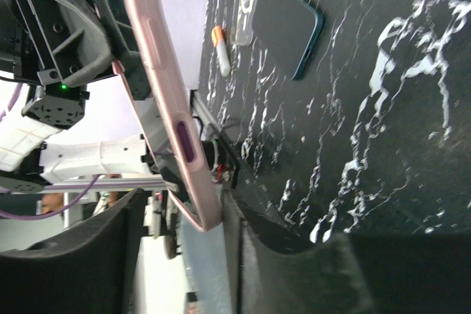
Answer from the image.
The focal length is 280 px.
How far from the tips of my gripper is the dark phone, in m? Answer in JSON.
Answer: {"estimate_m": 0.256}
